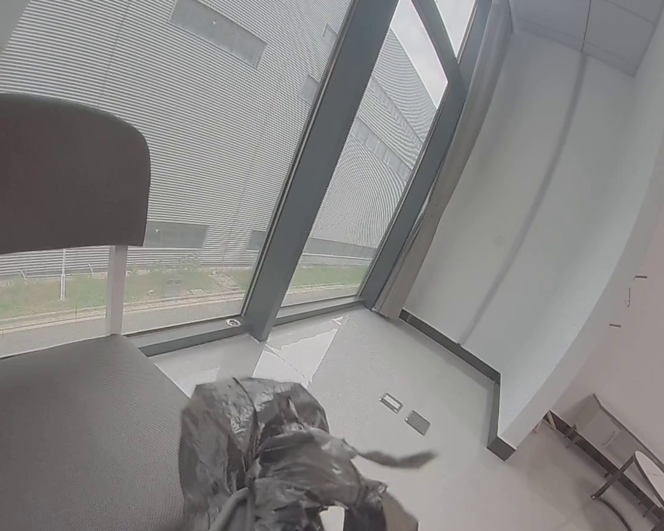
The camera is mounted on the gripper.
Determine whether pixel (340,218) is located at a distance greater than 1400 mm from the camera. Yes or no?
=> yes
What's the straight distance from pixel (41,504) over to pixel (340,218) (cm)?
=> 187.0 cm
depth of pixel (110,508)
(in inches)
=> 7.7 in
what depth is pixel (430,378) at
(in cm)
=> 202.6 cm
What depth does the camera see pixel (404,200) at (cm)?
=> 267.6 cm
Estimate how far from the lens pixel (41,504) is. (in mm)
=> 154 mm
